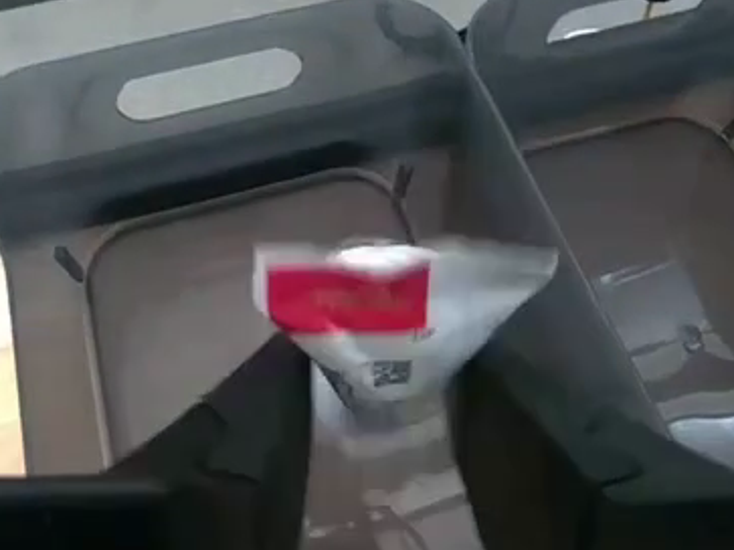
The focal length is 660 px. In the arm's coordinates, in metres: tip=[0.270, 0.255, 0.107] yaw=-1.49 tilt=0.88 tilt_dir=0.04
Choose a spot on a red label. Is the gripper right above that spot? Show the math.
Red label: at (324, 302)
Going straight down, the gripper lands at: (330, 471)
Error right in the picture: about -0.011 m
Error up in the picture: about -0.009 m, ignoring height (the point only appears above the landing spot because of the viewpoint)
Picture right, in the arm's axes = (cos(yaw), sin(yaw)) = (cos(-1.49), sin(-1.49)) = (0.081, -0.997)
Picture up, in the arm's axes = (-sin(yaw), cos(yaw)) = (0.997, 0.081)
Move = error right * picture right + error up * picture up = -0.011 * (0.081, -0.997) + (-0.009) * (0.997, 0.081) = (-0.010, 0.010) m
Target = tip + move = (0.270, 0.255) + (-0.010, 0.010) = (0.260, 0.265) m
Distance to move = sqrt((-0.010)^2 + 0.010^2) = 0.014 m
Lined up (within 0.02 m)? 0.014 < 0.02, so yes
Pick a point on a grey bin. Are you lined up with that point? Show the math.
Grey bin: at (132, 205)
Going straight down, the gripper lands at: (330, 471)
Error right in the picture: about -0.073 m
Error up in the picture: about 0.090 m
Picture right, in the arm's axes = (cos(yaw), sin(yaw)) = (cos(-1.49), sin(-1.49)) = (0.081, -0.997)
Picture up, in the arm's axes = (-sin(yaw), cos(yaw)) = (0.997, 0.081)
Move = error right * picture right + error up * picture up = -0.073 * (0.081, -0.997) + 0.090 * (0.997, 0.081) = (0.084, 0.080) m
Target = tip + move = (0.270, 0.255) + (0.084, 0.080) = (0.354, 0.335) m
Distance to move = sqrt(0.084^2 + 0.080^2) = 0.116 m
Lined up (within 0.02 m)? 0.116 >= 0.02, so no
